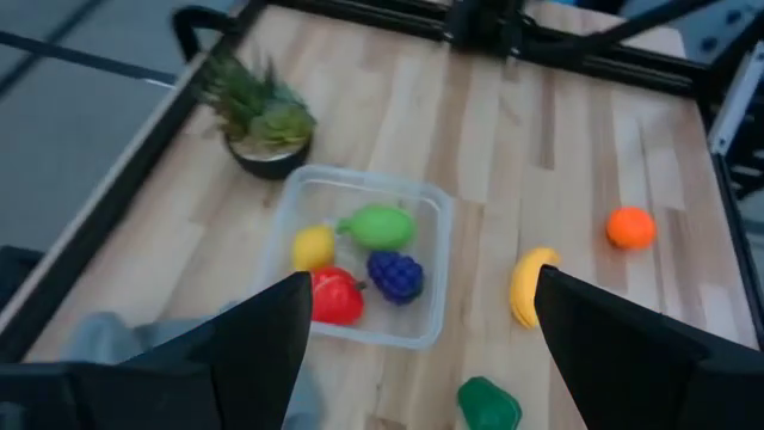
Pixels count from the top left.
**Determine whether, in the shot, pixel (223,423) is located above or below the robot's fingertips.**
Below.

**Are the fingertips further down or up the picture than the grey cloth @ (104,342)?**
Up.

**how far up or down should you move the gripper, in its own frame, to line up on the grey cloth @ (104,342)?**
Down 14 centimetres.

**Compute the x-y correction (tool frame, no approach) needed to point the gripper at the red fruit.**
Left 5 centimetres; down 13 centimetres.

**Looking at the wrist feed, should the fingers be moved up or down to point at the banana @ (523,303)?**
Down.

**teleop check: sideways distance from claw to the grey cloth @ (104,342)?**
Left 23 centimetres.

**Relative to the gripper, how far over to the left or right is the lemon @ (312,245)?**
Left 9 centimetres.

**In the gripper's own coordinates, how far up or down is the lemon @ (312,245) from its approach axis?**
Down 10 centimetres.

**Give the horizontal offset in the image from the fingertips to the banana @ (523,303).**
Right 13 centimetres.

